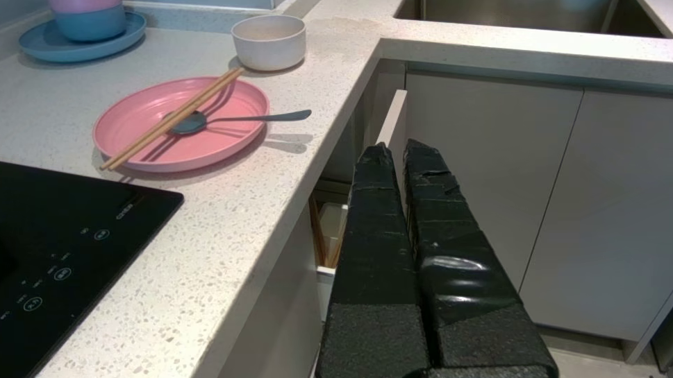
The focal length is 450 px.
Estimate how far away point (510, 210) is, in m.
0.985
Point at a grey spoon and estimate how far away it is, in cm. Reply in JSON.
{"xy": [195, 123], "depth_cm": 53.1}
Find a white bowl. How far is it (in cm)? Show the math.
Position in the image: (266, 50)
Endpoints: (235, 43), (305, 43)
Apparent size = 305 − 235 = 70 px
Actual size ≈ 10.2 cm
Depth = focal length × actual size / apparent size = 450 × 10.2 / 70 = 65.6 cm
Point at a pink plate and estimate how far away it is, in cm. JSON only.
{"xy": [177, 154], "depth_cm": 49.7}
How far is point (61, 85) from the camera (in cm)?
64.7
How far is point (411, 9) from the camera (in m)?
1.068
